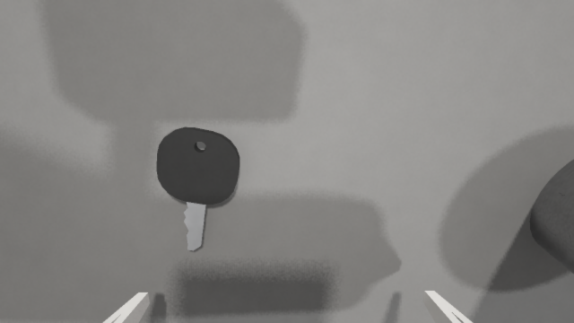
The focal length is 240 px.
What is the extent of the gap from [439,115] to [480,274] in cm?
8.5

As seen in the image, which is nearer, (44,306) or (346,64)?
(346,64)

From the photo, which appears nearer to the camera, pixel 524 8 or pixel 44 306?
pixel 524 8

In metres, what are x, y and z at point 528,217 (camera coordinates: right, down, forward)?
(0.103, 0.024, 0.103)

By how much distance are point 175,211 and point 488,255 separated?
138 millimetres

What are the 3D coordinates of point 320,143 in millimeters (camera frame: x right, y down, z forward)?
(12, -7, 87)

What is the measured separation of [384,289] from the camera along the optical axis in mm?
115

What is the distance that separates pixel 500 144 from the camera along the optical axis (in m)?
0.09

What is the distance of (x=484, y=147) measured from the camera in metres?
0.09

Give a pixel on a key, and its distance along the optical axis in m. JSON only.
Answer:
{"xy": [197, 173], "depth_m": 0.086}

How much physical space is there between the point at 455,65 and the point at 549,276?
119 millimetres

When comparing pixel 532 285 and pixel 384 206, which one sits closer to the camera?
pixel 384 206

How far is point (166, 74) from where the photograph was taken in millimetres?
76

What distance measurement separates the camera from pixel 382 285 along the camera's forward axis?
0.11m

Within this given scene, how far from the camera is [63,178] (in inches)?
3.44

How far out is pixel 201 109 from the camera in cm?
8.1

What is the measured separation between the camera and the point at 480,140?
8.9 cm

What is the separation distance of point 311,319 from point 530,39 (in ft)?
0.46
